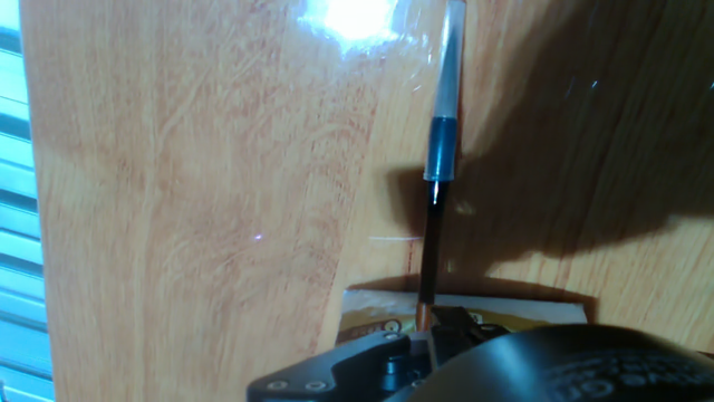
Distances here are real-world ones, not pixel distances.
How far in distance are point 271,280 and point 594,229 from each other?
0.165 m

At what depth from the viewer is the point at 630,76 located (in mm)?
203

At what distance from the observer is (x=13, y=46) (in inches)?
9.30

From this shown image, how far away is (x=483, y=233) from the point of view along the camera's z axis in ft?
0.801

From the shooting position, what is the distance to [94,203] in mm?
269

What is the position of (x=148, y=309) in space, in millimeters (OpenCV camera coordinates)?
(-127, 63, 298)

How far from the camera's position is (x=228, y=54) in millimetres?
222

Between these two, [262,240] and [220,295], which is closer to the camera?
[262,240]

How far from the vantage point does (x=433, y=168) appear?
0.204 meters

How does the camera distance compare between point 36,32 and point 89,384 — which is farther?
point 89,384

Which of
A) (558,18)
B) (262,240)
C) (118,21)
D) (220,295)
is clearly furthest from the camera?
(220,295)

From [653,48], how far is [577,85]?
0.098 ft

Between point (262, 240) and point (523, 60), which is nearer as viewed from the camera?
point (523, 60)

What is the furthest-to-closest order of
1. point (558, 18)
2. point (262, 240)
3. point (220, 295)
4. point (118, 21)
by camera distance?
point (220, 295)
point (262, 240)
point (118, 21)
point (558, 18)

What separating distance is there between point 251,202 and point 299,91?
0.064 m

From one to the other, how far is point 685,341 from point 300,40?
0.239 m

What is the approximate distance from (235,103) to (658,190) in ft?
0.632

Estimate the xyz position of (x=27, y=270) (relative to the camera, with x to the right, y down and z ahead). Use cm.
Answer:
(-20.1, 4.0, 30.2)

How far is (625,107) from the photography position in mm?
209

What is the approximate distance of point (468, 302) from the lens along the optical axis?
0.246m

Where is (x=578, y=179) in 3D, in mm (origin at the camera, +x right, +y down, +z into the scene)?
(95, -11, 225)

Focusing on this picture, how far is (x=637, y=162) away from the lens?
21.8 centimetres

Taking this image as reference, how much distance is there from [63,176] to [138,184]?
4.2cm
